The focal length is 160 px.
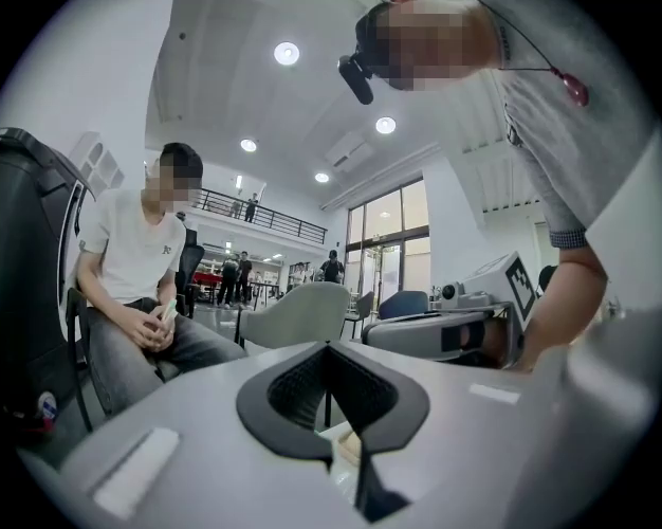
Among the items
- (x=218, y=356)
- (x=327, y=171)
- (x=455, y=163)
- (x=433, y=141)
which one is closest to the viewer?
(x=218, y=356)

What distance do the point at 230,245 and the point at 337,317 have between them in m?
6.62

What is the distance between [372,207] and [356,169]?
157.8 centimetres

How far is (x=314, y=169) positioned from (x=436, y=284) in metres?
5.80

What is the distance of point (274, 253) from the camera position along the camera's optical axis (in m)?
6.67

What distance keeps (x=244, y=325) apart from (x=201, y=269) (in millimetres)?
4237

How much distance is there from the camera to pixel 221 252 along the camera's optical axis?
541.9 cm

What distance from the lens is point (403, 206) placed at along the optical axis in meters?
4.78

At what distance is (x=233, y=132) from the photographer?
4064mm

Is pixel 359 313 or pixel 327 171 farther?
pixel 327 171

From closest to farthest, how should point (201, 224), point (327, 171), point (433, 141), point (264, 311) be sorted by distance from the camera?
point (264, 311)
point (433, 141)
point (201, 224)
point (327, 171)

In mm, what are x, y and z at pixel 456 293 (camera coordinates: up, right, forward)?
(-34, 144, 155)

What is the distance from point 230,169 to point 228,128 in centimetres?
158.3

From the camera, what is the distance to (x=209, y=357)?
0.36 metres

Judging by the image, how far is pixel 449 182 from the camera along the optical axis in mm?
3286

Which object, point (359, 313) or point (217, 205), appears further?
point (217, 205)

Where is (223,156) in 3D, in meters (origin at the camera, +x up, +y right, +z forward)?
(4.117, -4.060, 4.652)

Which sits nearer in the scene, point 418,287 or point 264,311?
point 264,311

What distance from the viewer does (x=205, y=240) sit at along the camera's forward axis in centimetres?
504.6

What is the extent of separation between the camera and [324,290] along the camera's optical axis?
54.9 centimetres

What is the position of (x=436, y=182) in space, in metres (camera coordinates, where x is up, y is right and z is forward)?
(2.227, 2.866, 3.605)

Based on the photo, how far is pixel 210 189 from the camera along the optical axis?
16.858 feet

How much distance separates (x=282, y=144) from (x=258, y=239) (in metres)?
3.64
